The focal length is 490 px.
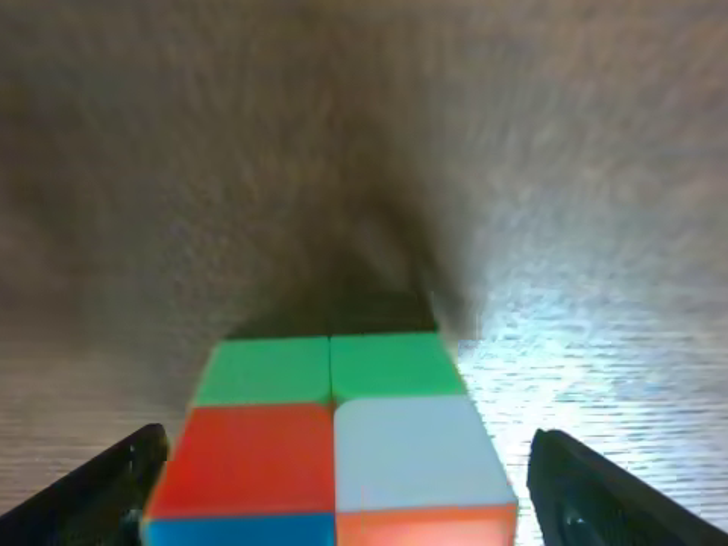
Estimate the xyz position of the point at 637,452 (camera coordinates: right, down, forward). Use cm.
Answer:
(7.1, 4.7, 12.8)

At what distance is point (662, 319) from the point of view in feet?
0.37

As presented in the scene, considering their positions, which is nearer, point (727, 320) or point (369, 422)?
point (369, 422)

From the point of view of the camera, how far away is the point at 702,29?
93 mm

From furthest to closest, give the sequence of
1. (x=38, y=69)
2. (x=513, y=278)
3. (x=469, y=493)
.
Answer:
(x=513, y=278), (x=38, y=69), (x=469, y=493)

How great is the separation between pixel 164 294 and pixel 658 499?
0.306 feet

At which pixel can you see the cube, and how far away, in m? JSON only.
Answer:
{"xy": [329, 440], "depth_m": 0.074}

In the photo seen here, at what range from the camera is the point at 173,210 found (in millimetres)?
97

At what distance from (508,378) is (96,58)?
108 millimetres

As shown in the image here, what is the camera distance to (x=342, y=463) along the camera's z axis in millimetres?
69

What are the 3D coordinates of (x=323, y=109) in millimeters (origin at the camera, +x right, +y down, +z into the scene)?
(-8, -31, 93)

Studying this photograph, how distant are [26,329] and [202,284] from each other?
4.0cm

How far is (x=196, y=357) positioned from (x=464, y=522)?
6.9cm

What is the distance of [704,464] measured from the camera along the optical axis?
131mm

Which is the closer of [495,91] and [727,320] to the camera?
[495,91]

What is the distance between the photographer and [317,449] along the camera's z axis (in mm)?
72

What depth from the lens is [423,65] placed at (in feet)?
0.30

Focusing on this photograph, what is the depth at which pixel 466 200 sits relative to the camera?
10.1 cm
